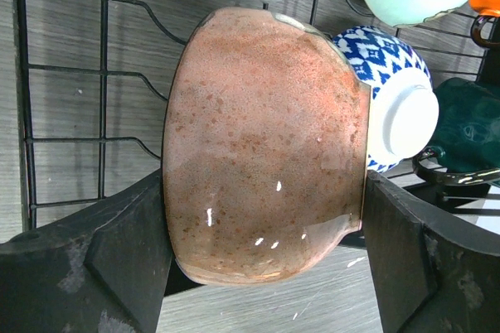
Q: Measured side to side, is the brown bowl at pixel (266, 115) larger than 5 cm? Reply YES or NO.
A: YES.
Q: Camera distance of the blue-patterned bowl at pixel (388, 65)? Tell me briefly.
A: Depth: 23.0 cm.
Q: distance from camera to the brown bowl at pixel (266, 115)? Tell me briefly.
A: Approximately 11.6 cm.
